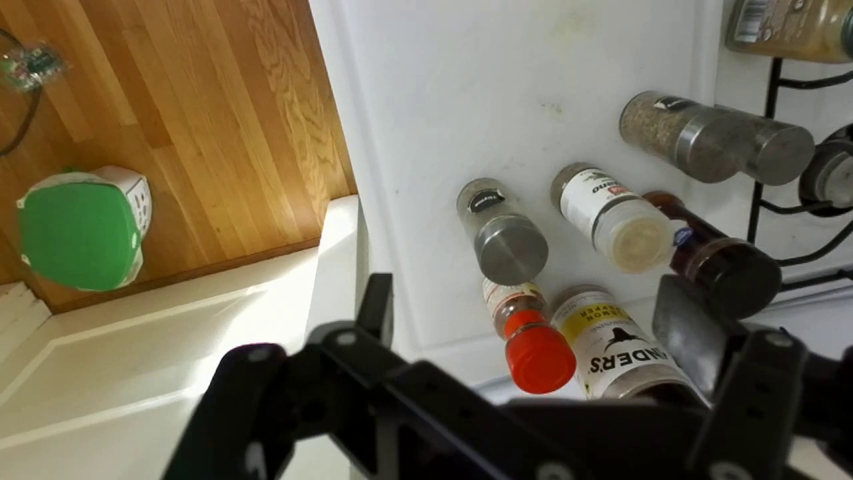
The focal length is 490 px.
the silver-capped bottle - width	3.9 cm
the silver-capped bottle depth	30.4 cm
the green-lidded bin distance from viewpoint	111.5 cm
